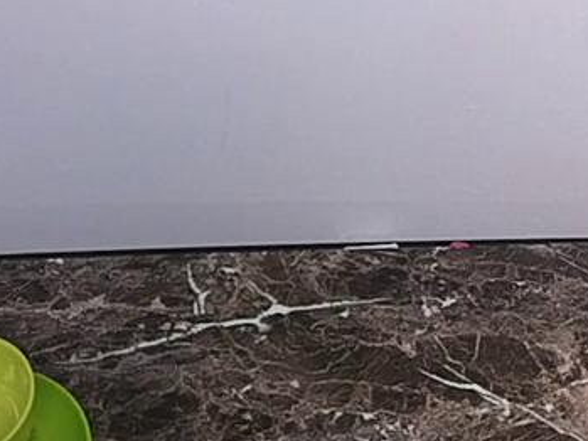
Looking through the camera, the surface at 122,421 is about 38 cm away.
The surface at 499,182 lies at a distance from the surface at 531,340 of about 19 cm.
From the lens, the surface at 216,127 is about 52 cm away.
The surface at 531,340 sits 49 cm from the camera.
